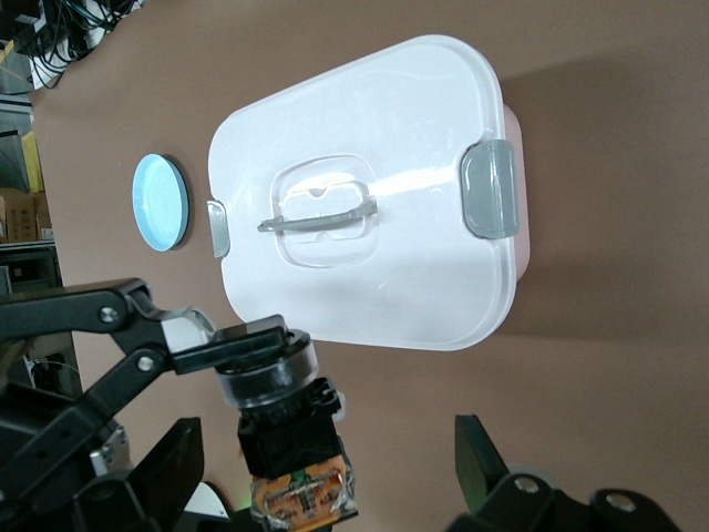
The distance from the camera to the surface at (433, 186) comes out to 31 centimetres.
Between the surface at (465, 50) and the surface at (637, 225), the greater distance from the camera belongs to the surface at (637, 225).
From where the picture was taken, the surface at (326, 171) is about 37 centimetres away.
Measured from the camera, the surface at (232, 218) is 45 centimetres away.
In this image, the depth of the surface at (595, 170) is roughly 38 centimetres.
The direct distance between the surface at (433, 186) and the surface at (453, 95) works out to 6 centimetres.
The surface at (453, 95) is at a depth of 29 centimetres.
